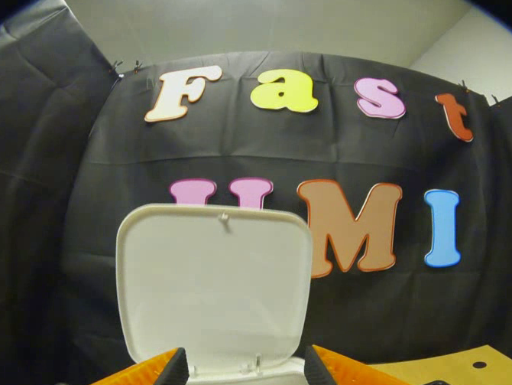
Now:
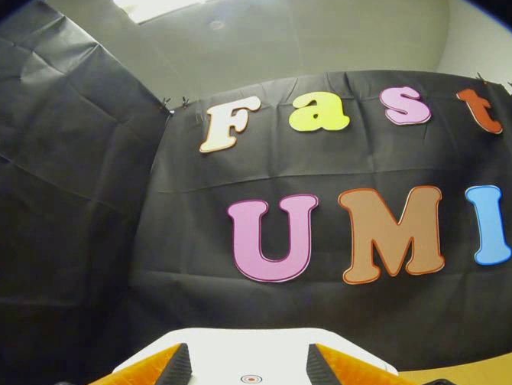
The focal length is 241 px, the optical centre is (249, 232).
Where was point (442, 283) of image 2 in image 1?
[390, 281]
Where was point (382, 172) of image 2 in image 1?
[344, 163]
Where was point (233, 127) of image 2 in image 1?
[186, 96]
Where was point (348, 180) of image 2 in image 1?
[307, 167]
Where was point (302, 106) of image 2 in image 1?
[268, 82]
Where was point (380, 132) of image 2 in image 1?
[349, 121]
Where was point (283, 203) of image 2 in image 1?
[234, 186]
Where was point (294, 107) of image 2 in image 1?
[259, 82]
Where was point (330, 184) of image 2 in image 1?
[288, 170]
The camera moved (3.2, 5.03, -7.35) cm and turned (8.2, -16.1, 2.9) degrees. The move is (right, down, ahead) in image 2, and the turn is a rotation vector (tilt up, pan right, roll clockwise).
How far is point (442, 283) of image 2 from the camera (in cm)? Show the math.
In image 1: (390, 281)
Lens distortion: too large to triangulate
Depth ≈ 52.1 cm
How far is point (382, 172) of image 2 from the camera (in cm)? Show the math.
In image 1: (344, 163)
Lens distortion: too large to triangulate
Depth ≈ 63.3 cm
